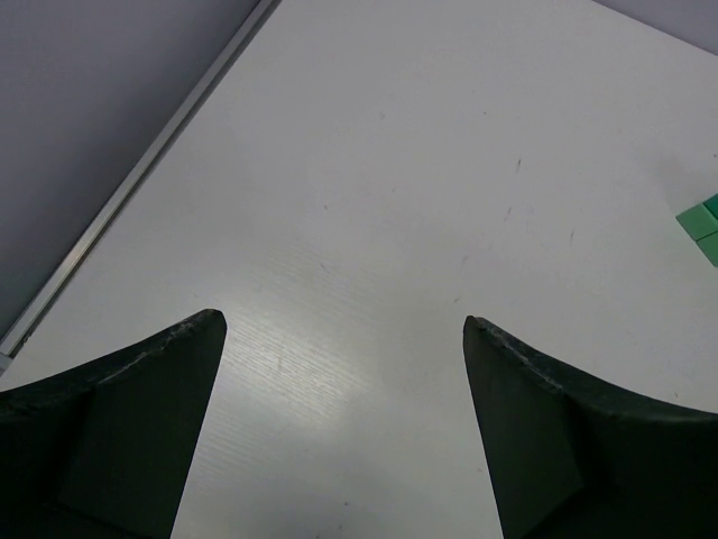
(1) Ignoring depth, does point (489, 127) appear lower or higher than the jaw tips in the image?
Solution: higher
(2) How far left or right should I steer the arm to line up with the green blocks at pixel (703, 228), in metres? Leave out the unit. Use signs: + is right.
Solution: 0.331
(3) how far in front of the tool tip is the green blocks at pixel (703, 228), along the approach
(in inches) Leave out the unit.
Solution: 8.5
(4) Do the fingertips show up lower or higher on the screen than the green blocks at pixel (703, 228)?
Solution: lower
